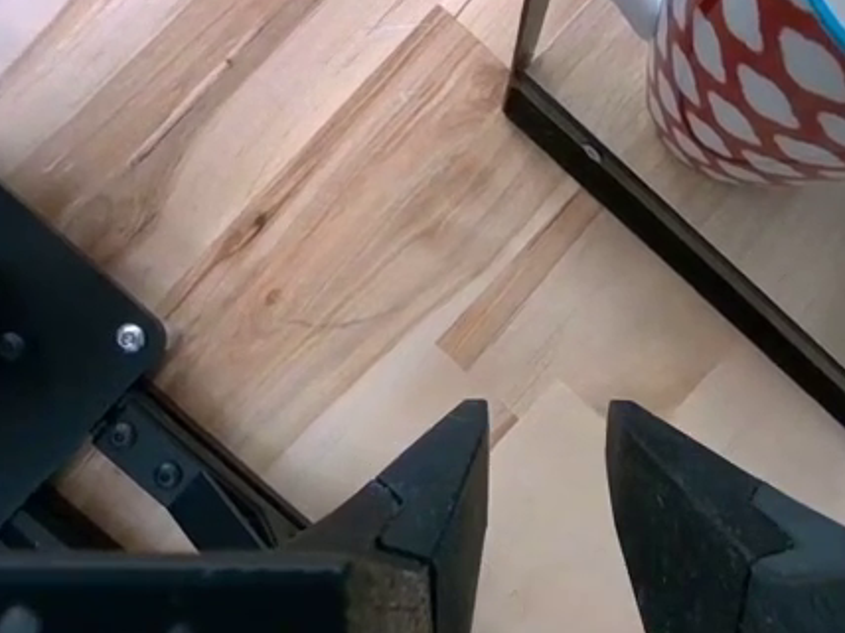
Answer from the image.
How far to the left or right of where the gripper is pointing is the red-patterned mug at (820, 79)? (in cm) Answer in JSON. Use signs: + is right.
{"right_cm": 4.5}
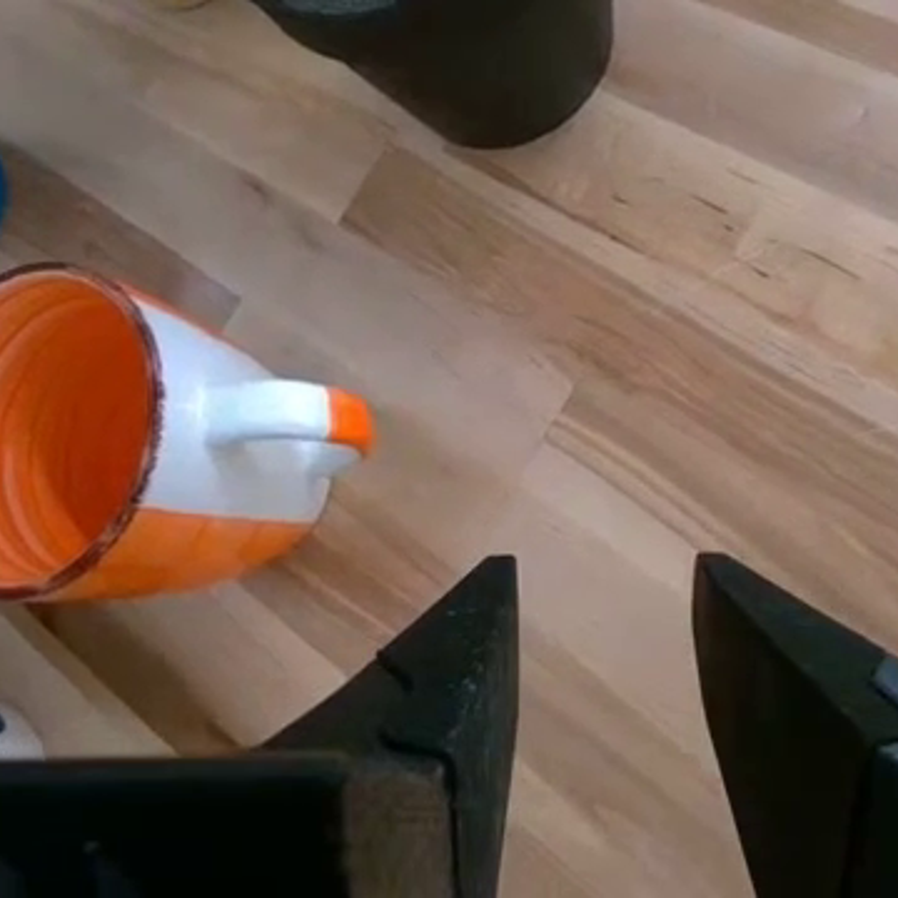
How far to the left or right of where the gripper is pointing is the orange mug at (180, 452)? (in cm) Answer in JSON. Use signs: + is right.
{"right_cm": -9.8}
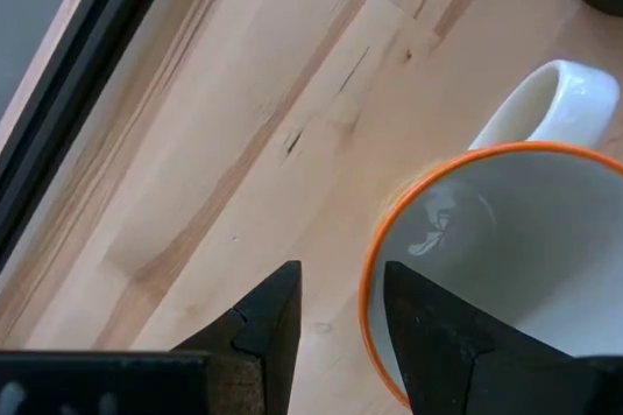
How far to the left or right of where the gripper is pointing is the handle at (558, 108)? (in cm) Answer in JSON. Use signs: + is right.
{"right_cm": 5.7}
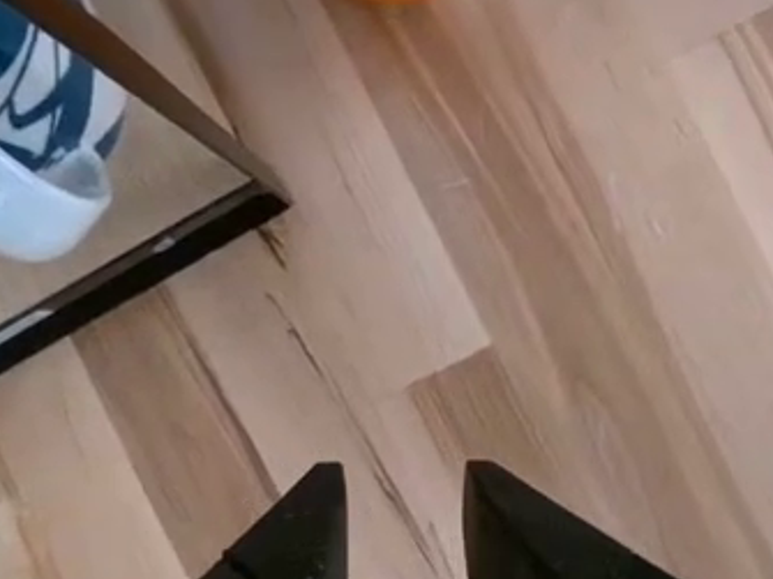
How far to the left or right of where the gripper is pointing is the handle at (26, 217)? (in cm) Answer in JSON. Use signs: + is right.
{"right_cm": -6.6}
